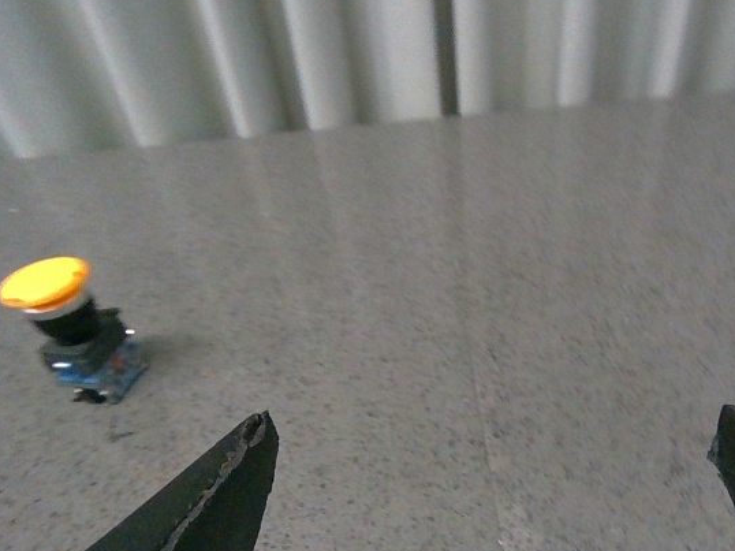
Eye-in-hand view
gripper lateral delta to the yellow cap at column 44, row 285 - Left 0.199 m
the yellow cap at column 44, row 285 forward offset from the jaw tips along the tool axis - 0.155 m
